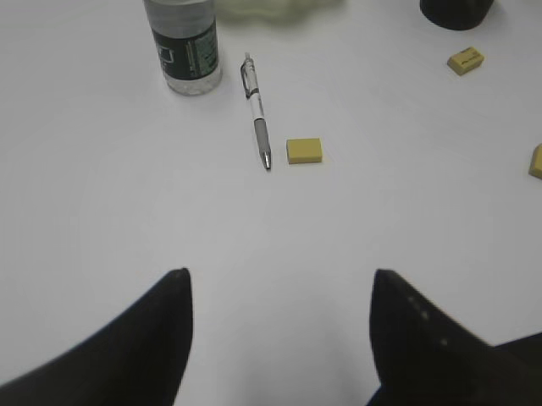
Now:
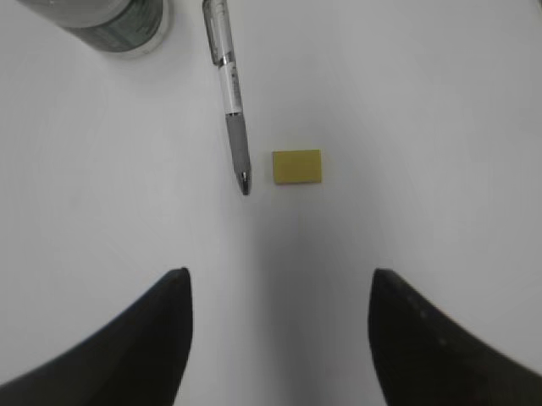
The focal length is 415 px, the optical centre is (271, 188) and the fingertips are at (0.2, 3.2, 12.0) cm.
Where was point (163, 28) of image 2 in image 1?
[215, 80]
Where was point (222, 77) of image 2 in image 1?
[251, 101]
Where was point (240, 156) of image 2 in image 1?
[264, 143]
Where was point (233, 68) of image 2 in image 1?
[259, 95]
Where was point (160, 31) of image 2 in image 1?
[213, 81]
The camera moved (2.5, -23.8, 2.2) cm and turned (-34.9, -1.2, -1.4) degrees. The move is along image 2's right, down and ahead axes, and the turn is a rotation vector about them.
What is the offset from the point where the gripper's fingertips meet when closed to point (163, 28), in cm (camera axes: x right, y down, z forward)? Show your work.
Same point in image 1: (215, 80)
Lens distortion: small
With the camera's turn undone = (215, 80) rotated by (34.9, 1.2, 1.4) degrees = (207, -299)
Parallax in y = -299 - 28 = -327 px
Pixels from centre = -299 - 188 = -487 px
Depth = (focal length * move down - pixels from centre * move ahead) / parallax = (415 * (-23.8) - (-487) * 2.2) / (-327) = (-9877 - (-1071.4)) / (-327) = -8805.6 / (-327) = 26.9 cm
Right of the camera = (x - centre x) * depth / focal length = (163 - 271) * 26.9 / 415 = -7.0 cm
Down from the camera = (y - centre y) * depth / focal length = (28 - 188) * 26.9 / 415 = -10.4 cm
Offset = (right, down, depth) - fingertips = (-7.0, -10.4, 26.9) - (0.2, 3.2, 12.0) = (-7.2, -13.6, 14.9) cm
Between the fingers? no
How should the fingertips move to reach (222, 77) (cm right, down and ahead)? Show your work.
Same point in image 1: (251, 101)
Lens distortion: small
With the camera's turn undone = (251, 101) rotated by (34.9, 1.2, 1.4) degrees = (260, -253)
Parallax in y = -253 - 77 = -330 px
Pixels from centre = -253 - 188 = -441 px
Depth = (focal length * move down - pixels from centre * move ahead) / parallax = (415 * (-23.8) - (-441) * 2.2) / (-330) = (-9877 - (-970.2)) / (-330) = -8906.8 / (-330) = 27.0 cm
Right of the camera = (x - centre x) * depth / focal length = (222 - 271) * 27.0 / 415 = -3.2 cm
Down from the camera = (y - centre y) * depth / focal length = (77 - 188) * 27.0 / 415 = -7.2 cm
Offset = (right, down, depth) - fingertips = (-3.2, -7.2, 27.0) - (0.2, 3.2, 12.0) = (-3.4, -10.4, 15.0) cm
Between the fingers? no
